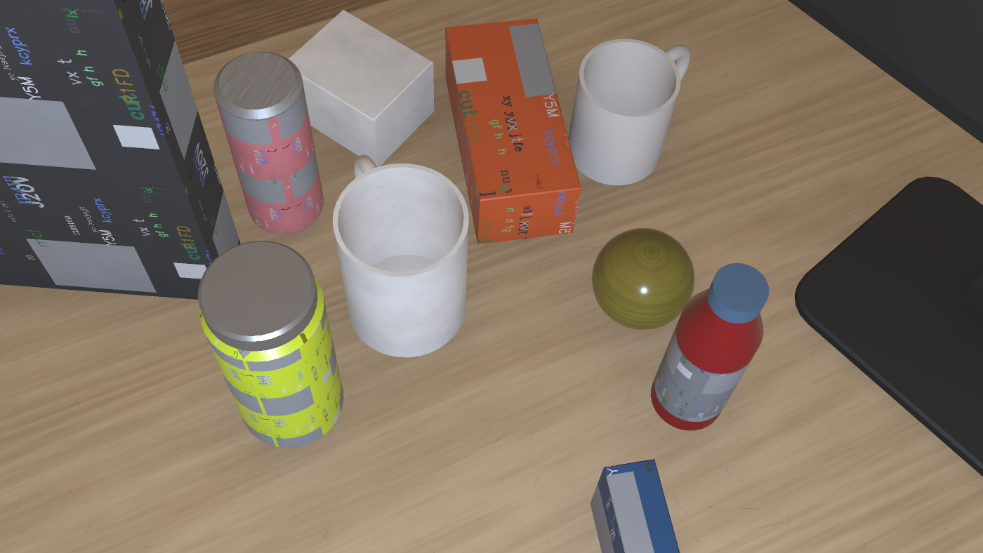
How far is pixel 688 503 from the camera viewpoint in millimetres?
639

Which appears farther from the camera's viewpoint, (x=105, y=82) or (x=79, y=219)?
(x=79, y=219)

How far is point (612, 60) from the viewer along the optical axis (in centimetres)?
73.9

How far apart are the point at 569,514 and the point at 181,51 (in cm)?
137.7

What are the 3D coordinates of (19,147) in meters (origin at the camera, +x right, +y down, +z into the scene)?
(-0.255, -0.069, 0.560)

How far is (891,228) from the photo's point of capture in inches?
28.98

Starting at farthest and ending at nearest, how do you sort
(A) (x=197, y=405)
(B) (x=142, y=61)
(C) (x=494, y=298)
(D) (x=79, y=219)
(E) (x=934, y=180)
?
(E) (x=934, y=180), (C) (x=494, y=298), (A) (x=197, y=405), (D) (x=79, y=219), (B) (x=142, y=61)

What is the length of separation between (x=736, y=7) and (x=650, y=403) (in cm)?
36.8

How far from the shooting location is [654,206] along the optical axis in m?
0.750

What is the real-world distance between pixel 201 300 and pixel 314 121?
0.268 meters

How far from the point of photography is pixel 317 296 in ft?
1.812

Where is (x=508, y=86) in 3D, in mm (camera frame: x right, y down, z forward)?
(12, -133, 730)

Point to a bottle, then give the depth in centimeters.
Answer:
(710, 348), 57.3 centimeters

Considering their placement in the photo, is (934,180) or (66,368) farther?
(934,180)

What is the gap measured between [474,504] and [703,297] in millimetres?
190

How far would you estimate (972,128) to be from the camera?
60.6cm

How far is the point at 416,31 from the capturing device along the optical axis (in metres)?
0.827

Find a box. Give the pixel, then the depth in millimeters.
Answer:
(510,132), 709 millimeters

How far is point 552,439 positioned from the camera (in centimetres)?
65.7
